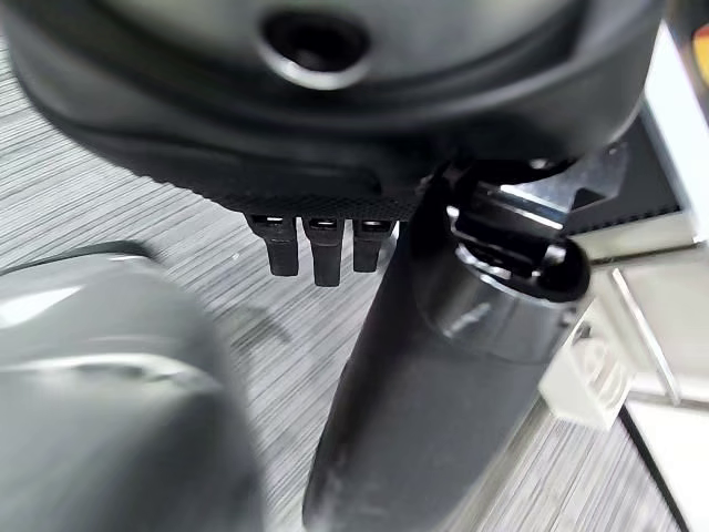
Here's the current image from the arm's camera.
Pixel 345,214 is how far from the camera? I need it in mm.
From the viewpoint of this photo, pixel 345,214 is 91 mm away.

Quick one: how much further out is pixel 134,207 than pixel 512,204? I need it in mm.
The front-to-back separation from pixel 512,204 back to pixel 134,207 is 465 mm.

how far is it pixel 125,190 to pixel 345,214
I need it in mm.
Pixel 125,190 and pixel 345,214 sit about 609 mm from each other.

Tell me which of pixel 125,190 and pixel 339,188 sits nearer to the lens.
Of pixel 125,190 and pixel 339,188, the camera is closer to pixel 339,188.

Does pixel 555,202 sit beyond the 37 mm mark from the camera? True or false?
true

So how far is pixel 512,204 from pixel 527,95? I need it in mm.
The estimated distance from pixel 527,95 to pixel 512,204 is 31 mm.

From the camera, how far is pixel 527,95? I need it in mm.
From the look of it, pixel 527,95 is 52 mm from the camera.

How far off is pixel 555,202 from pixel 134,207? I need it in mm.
A string stretched from pixel 134,207 to pixel 555,202 would measure 638 mm.

